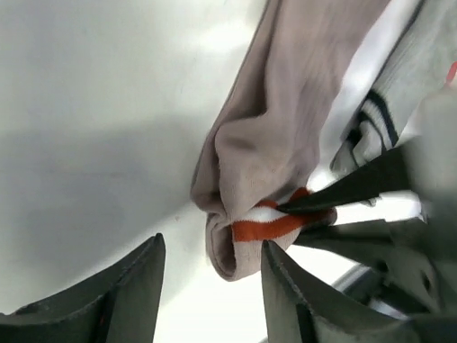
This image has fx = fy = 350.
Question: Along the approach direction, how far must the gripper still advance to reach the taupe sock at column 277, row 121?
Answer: 0.066 m

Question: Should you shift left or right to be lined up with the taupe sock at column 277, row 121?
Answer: right

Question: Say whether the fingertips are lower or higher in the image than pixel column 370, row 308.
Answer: higher

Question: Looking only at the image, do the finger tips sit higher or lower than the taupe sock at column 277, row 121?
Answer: lower

